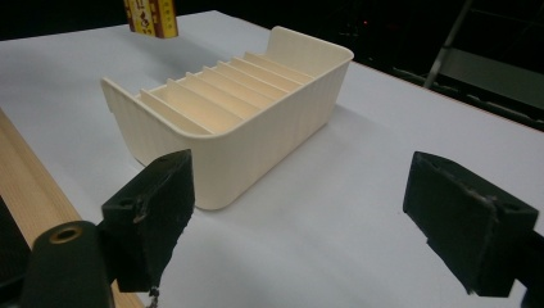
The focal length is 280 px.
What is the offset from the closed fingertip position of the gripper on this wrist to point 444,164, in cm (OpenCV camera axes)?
(4.2, -0.3, -3.1)

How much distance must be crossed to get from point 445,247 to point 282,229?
0.172 m

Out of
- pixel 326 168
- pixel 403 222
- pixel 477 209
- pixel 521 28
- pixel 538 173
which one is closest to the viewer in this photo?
pixel 477 209

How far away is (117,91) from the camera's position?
21.1 centimetres

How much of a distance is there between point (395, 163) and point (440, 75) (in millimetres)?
1703

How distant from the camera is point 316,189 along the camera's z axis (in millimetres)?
278

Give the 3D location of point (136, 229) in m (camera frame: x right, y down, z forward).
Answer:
(-0.030, 0.017, 0.061)

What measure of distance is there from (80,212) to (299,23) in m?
2.153

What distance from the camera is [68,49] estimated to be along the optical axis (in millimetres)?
461

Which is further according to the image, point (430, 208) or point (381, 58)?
point (381, 58)

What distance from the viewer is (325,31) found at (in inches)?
79.78

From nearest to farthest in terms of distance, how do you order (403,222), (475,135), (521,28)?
(403,222), (475,135), (521,28)

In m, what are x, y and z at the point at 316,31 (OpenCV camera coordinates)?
(0.332, -0.907, 2.063)

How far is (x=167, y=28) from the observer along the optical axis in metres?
0.302

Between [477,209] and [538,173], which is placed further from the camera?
[538,173]

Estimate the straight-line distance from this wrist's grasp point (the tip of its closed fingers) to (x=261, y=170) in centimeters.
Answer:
15.0

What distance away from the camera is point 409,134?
371 mm

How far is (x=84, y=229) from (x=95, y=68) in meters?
0.449

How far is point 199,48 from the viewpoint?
0.522 m

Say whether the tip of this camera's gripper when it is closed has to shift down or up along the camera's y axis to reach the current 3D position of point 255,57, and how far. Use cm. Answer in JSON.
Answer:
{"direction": "up", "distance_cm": 13.3}

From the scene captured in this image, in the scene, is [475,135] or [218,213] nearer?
[218,213]

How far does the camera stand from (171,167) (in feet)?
0.260

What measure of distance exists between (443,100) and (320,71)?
0.811 feet

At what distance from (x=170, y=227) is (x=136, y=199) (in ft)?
0.052

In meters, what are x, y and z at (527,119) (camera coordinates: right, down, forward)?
(1.606, -0.211, 1.735)

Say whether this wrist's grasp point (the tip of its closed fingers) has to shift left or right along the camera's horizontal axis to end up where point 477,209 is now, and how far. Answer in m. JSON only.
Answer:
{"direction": "right", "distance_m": 0.039}

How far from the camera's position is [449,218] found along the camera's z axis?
7.4 cm
